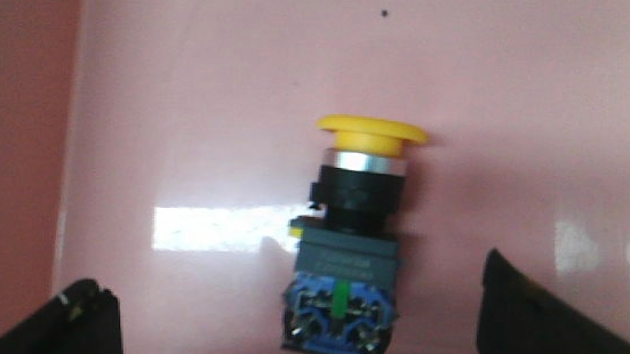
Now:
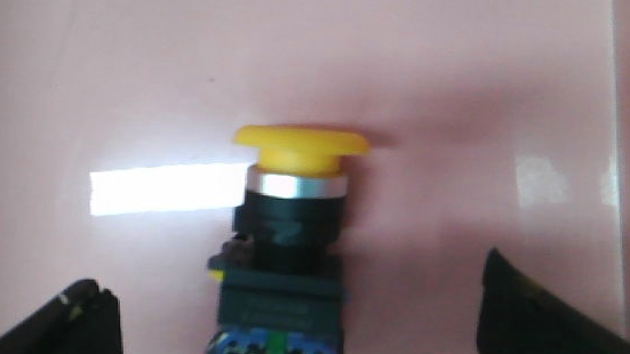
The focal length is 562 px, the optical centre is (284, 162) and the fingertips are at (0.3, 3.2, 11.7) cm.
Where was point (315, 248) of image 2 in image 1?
[378, 218]
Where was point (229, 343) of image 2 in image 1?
[302, 288]
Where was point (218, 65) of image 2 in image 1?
[303, 72]
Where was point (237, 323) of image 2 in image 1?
[310, 271]
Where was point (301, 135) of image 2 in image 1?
[371, 122]
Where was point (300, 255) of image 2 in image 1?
[364, 223]
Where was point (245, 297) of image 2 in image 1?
[318, 251]
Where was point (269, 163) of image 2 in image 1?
[343, 143]
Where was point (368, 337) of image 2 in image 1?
[416, 308]
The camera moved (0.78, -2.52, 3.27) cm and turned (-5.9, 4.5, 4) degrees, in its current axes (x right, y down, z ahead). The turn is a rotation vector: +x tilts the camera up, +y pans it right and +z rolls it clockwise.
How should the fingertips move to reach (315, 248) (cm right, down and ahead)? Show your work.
In image 1: (378, 218)
Lens distortion: small
Without the rotation = (378, 218) rotated by (5.9, -4.5, -4) degrees = (334, 155)
Disparity in y = 155 - 248 = -93 px
Pixels from centre = 155 - 162 = -7 px
Depth = (focal length · move down - pixels from centre · move ahead) / disparity = (562 · (-2.52) - (-7) · 3.27) / (-93) = (-1416.24 - (-22.89)) / (-93) = -1393.35 / (-93) = 15.0 cm
Right of the camera = (x - centre x) · depth / focal length = (315 - 284) · 15.0 / 562 = 0.8 cm
Down from the camera = (y - centre y) · depth / focal length = (248 - 162) · 15.0 / 562 = 2.3 cm
From the fingertips = (right, down, depth) - fingertips = (0.8, 2.3, 15.0) - (0.3, 3.2, 11.7) = (0.5, -0.9, 3.3) cm
Between the fingers? no
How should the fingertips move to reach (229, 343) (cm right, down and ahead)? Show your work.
In image 1: (302, 288)
Lens distortion: small
Without the rotation = (302, 288) rotated by (5.9, -4.5, -4) degrees = (265, 228)
Disparity in y = 228 - 343 = -115 px
Pixels from centre = 228 - 162 = 66 px
Depth = (focal length · move down - pixels from centre · move ahead) / disparity = (562 · (-2.52) - 66 · 3.27) / (-115) = (-1416.24 - 215.82) / (-115) = -1632.06 / (-115) = 14.2 cm
Right of the camera = (x - centre x) · depth / focal length = (229 - 284) · 14.2 / 562 = -1.4 cm
Down from the camera = (y - centre y) · depth / focal length = (343 - 162) · 14.2 / 562 = 4.6 cm
From the fingertips = (right, down, depth) - fingertips = (-1.4, 4.6, 14.2) - (0.3, 3.2, 11.7) = (-1.7, 1.4, 2.5) cm
Between the fingers? no
